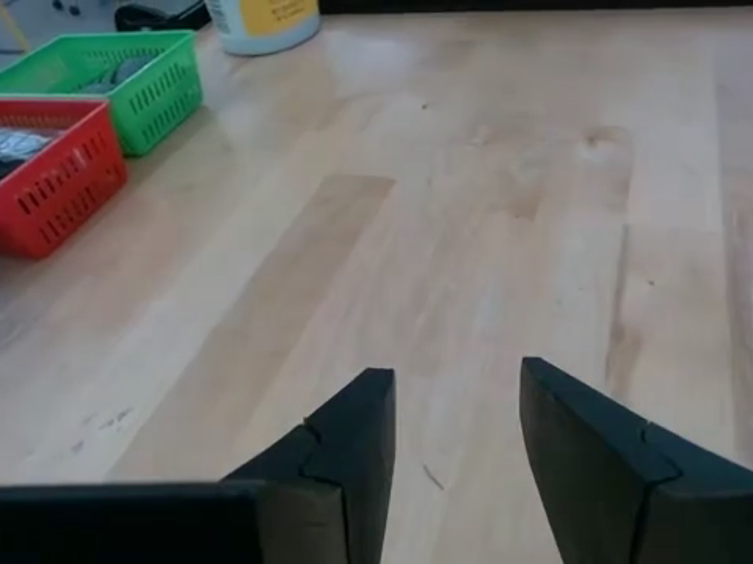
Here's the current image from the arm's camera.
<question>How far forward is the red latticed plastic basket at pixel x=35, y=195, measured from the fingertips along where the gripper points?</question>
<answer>Close to 20.8 cm.</answer>
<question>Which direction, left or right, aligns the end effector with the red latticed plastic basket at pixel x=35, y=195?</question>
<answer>For the red latticed plastic basket at pixel x=35, y=195, it's left.</answer>
